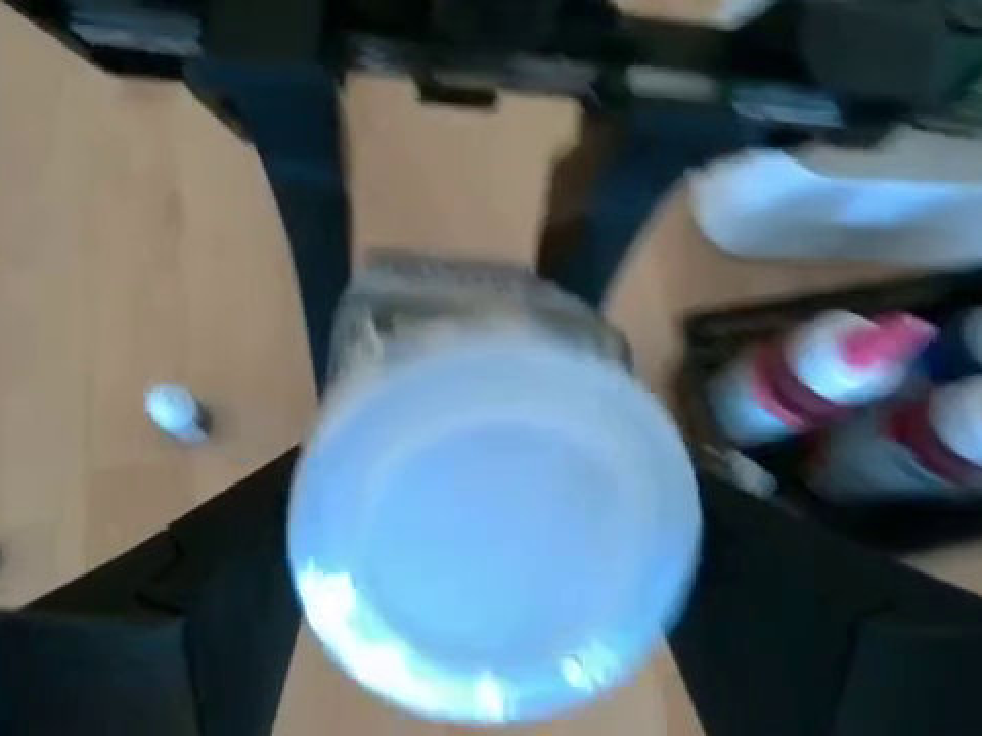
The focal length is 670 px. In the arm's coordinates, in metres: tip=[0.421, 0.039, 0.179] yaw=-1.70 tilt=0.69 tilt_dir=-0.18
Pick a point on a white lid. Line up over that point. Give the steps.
White lid: pixel (487, 536)
Spot straight below the gripper: (482, 477)
Gap right in the picture ≈ -0.005 m
Gap up in the picture ≈ -0.013 m
Picture right, in the arm's axes = (cos(yaw), sin(yaw)) = (cos(-1.70), sin(-1.70)) = (-0.129, -0.992)
Picture up, in the arm's axes = (-sin(yaw), cos(yaw)) = (0.992, -0.129)
Move = gap right · picture right + gap up · picture up = -0.005 · (-0.129, -0.992) + (-0.013) · (0.992, -0.129) = (-0.012, 0.007) m
Target = tip + move = (0.421, 0.039) + (-0.012, 0.007) = (0.409, 0.046) m
Length of the move = √((-0.012)² + 0.007²) = 0.014 m
Lined up to begin with (within 0.02 m)? 0.014 < 0.02, so yes
